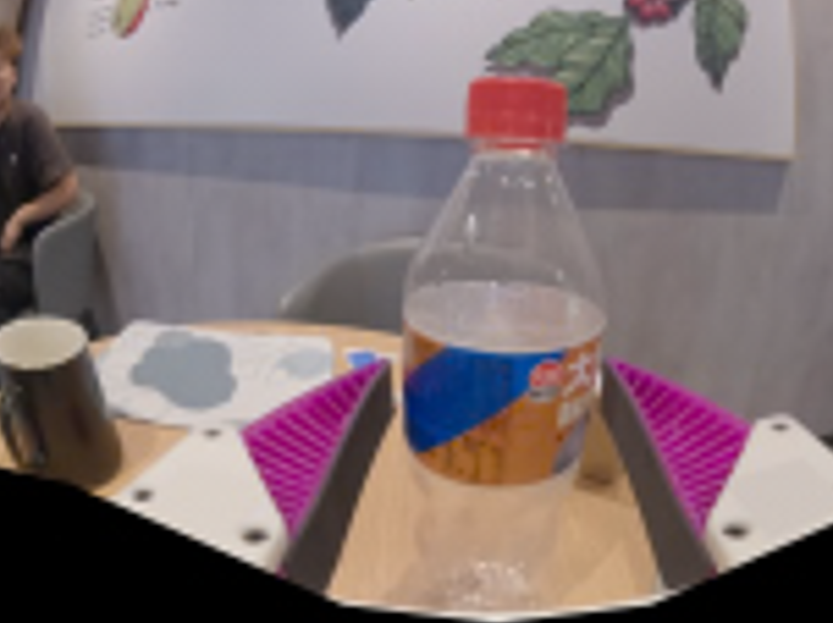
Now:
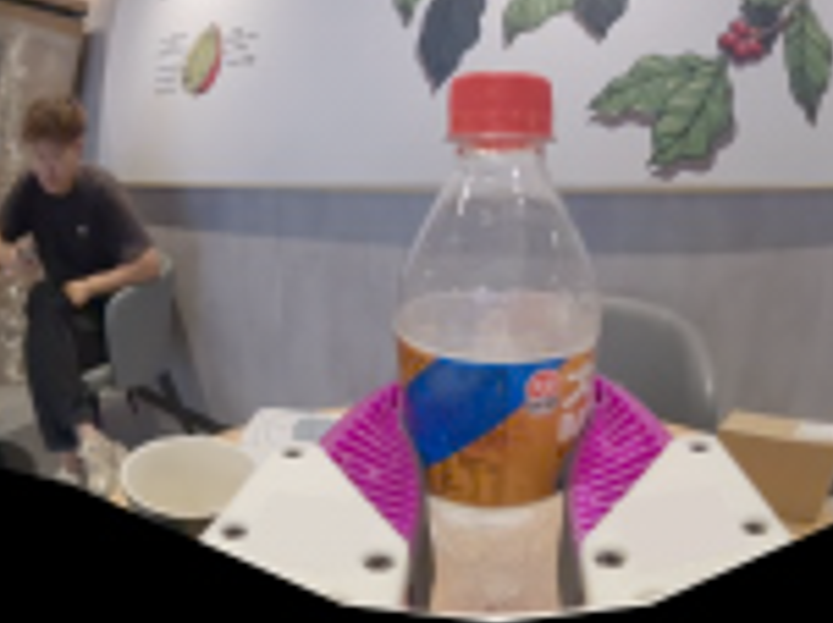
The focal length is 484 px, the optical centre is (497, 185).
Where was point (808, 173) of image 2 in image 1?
[710, 138]
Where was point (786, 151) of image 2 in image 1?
[687, 114]
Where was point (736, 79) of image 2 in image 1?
[638, 40]
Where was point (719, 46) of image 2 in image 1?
[624, 6]
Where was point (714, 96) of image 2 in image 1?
[614, 54]
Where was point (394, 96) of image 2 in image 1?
[298, 38]
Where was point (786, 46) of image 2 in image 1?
[695, 12]
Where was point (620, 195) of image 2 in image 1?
hidden
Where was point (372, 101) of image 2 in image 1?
[278, 43]
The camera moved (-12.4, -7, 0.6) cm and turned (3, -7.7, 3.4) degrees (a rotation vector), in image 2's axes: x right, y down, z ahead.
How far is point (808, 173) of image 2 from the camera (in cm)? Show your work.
Match in image 1: (710, 138)
Lens distortion: too large to triangulate
Depth ≈ 111.2 cm
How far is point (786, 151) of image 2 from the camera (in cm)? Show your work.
Match in image 1: (687, 114)
Lens distortion: too large to triangulate
Depth ≈ 112.4 cm
